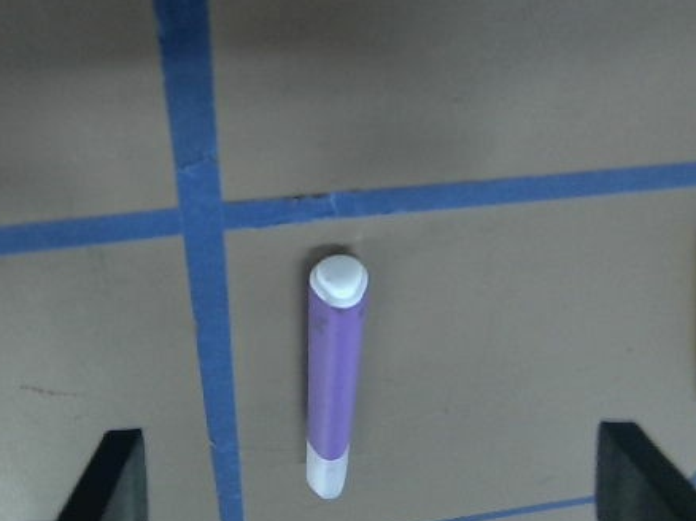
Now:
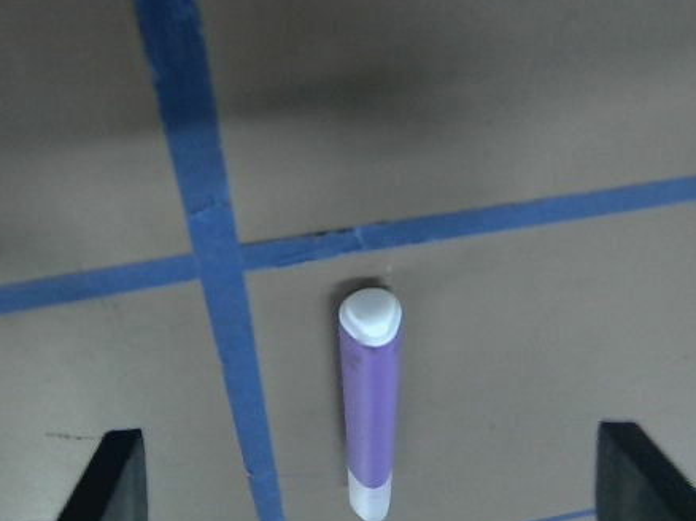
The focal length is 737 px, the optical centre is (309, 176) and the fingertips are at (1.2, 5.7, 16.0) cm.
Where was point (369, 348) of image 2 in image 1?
[336, 310]
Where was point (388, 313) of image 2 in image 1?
[355, 278]
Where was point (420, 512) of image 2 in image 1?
[372, 496]
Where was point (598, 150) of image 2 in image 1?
[555, 134]
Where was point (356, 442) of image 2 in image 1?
[317, 410]
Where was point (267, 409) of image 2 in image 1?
[234, 374]
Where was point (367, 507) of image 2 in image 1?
[324, 482]
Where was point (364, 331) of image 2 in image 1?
[333, 293]
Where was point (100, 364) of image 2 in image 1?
[81, 315]
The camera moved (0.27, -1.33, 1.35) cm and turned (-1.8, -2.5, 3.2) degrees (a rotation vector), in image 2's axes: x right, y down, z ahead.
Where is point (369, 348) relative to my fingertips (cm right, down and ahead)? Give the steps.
Match in image 1: (336, 310)
Lens distortion: small
With the camera's turn undone = (336, 310) rotated by (1.8, 2.5, -3.2) degrees = (375, 284)
Parallax in y = 284 - 348 = -64 px
Pixels from centre = 284 - 176 = 108 px
Depth = (focal length × move down - pixels from centre × move ahead) / parallax = (737 × (-1.33) - 108 × 1.35) / (-64) = (-980.21 - 145.8) / (-64) = -1126.01 / (-64) = 17.6 cm
Right of the camera = (x - centre x) × depth / focal length = (369 - 309) × 17.6 / 737 = 1.4 cm
Down from the camera = (y - centre y) × depth / focal length = (348 - 176) × 17.6 / 737 = 4.1 cm
From the fingertips = (right, down, depth) - fingertips = (1.4, 4.1, 17.6) - (1.2, 5.7, 16.0) = (0.2, -1.6, 1.6) cm
Between the fingers? no
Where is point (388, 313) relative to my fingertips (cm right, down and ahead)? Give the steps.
Match in image 1: (355, 278)
Lens distortion: small
With the camera's turn undone = (355, 278) rotated by (1.8, 2.5, -3.2) degrees = (392, 251)
Parallax in y = 251 - 313 = -62 px
Pixels from centre = 251 - 176 = 75 px
Depth = (focal length × move down - pixels from centre × move ahead) / parallax = (737 × (-1.33) - 75 × 1.35) / (-62) = (-980.21 - 101.25) / (-62) = -1081.46 / (-62) = 17.4 cm
Right of the camera = (x - centre x) × depth / focal length = (388 - 309) × 17.4 / 737 = 1.9 cm
Down from the camera = (y - centre y) × depth / focal length = (313 - 176) × 17.4 / 737 = 3.2 cm
From the fingertips = (right, down, depth) - fingertips = (1.9, 3.2, 17.4) - (1.2, 5.7, 16.0) = (0.7, -2.5, 1.4) cm
Between the fingers? no
